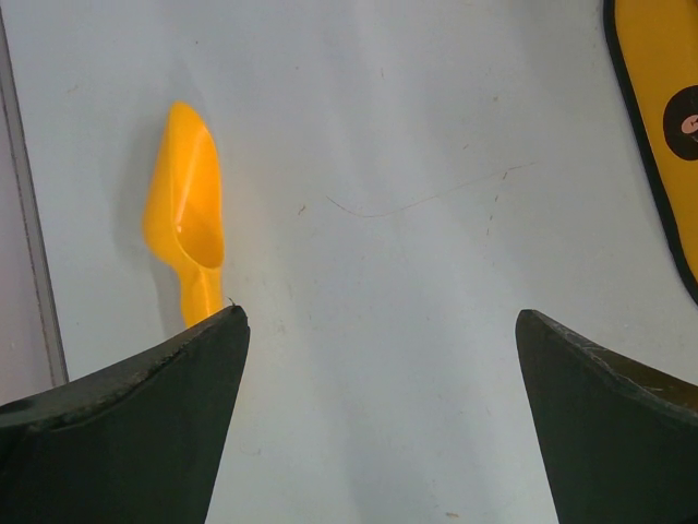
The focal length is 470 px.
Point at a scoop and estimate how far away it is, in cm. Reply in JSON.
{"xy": [183, 235], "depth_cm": 31.8}
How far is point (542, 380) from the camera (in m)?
0.124
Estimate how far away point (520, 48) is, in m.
0.372
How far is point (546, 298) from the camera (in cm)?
34.9
